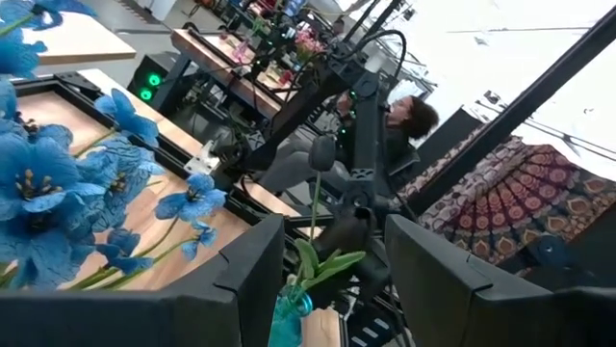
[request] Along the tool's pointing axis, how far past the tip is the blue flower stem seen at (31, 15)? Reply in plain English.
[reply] Along the gripper's pointing direction, the blue flower stem seen at (31, 15) lies ahead of the fingertips by 59 millimeters.
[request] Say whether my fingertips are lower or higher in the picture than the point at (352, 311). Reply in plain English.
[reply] In the picture, the fingertips appear higher than the point at (352, 311).
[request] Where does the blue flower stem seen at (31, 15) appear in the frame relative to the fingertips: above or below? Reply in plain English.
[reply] The blue flower stem seen at (31, 15) appears above the fingertips in the frame.
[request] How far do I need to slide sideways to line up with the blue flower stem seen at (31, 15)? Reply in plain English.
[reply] With respect to the gripper tips, the lateral displacement of the blue flower stem seen at (31, 15) is 136 millimeters left.
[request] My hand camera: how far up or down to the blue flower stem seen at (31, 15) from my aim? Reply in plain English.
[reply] For the arm to point straight at the blue flower stem seen at (31, 15), its up/down shift in the gripper's own frame is 76 millimeters up.
